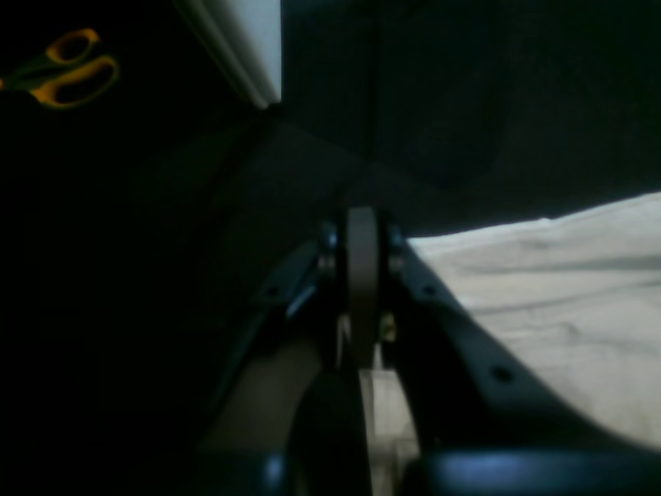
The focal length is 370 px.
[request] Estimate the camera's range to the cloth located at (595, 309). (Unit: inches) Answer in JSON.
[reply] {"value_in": 9.3}
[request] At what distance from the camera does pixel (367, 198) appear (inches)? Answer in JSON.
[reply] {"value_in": 11.1}
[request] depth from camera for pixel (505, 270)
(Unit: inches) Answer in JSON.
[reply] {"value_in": 9.9}
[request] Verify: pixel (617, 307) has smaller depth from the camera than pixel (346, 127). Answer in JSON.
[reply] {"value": true}
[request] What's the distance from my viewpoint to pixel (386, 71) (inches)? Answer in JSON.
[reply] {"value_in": 11.4}
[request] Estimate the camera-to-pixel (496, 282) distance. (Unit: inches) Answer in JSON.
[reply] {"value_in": 10.0}
